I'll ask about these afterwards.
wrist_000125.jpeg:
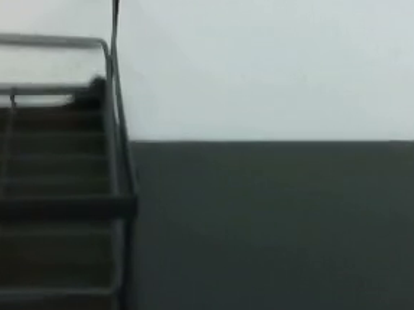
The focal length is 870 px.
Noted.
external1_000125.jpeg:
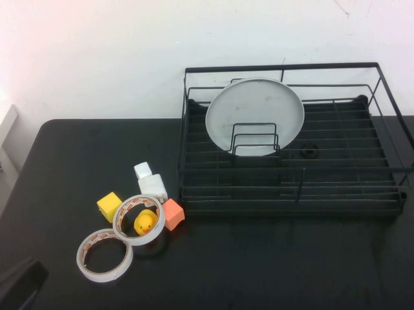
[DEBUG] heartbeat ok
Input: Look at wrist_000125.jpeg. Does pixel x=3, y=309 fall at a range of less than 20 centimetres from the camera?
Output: no
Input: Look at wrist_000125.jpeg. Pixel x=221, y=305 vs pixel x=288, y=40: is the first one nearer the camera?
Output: yes
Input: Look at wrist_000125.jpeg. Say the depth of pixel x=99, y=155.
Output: Around 63.3 centimetres.
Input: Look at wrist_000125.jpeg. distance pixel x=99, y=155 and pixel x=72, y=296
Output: They're about 15.4 centimetres apart.
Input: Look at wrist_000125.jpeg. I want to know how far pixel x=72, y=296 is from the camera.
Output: It's about 50.3 centimetres away.
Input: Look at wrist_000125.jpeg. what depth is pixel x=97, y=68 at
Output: Looks like 68.8 centimetres.
